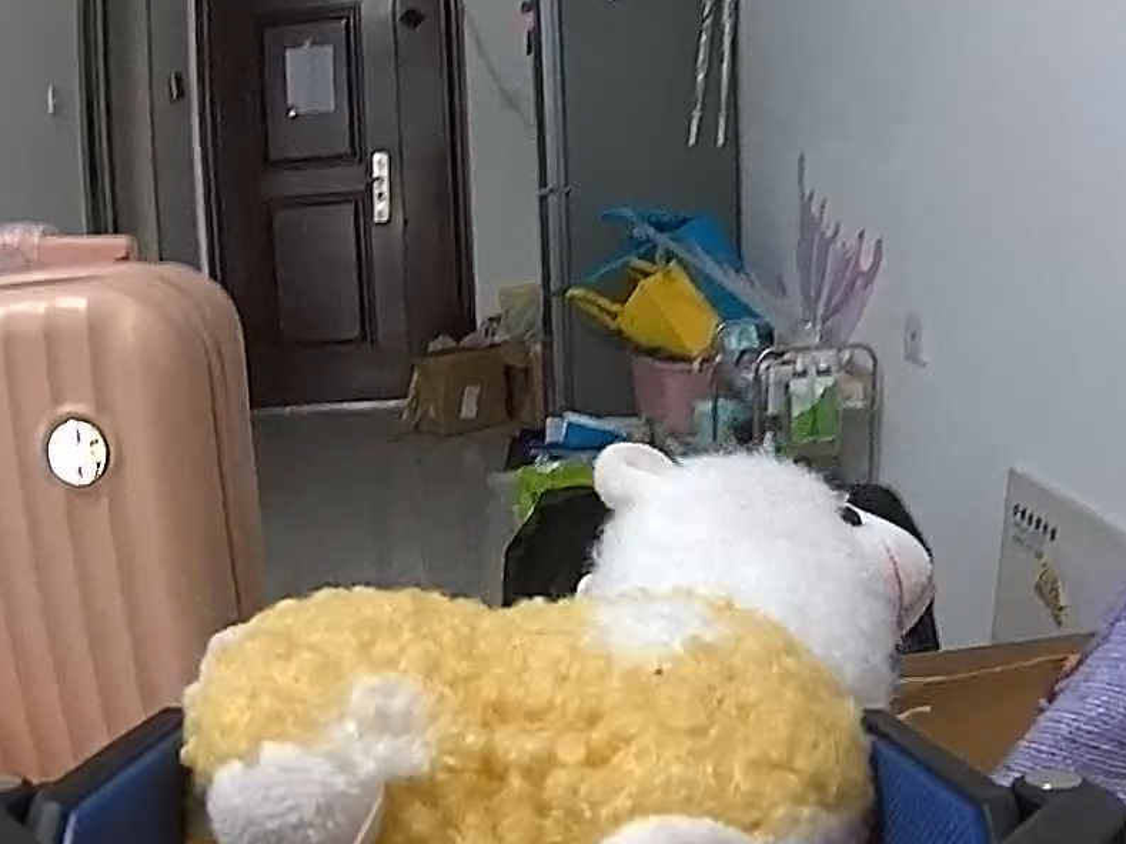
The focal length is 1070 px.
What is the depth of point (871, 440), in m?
2.01
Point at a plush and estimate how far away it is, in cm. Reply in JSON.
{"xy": [610, 800], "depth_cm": 11.5}
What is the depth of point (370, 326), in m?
4.66
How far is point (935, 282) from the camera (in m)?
1.69
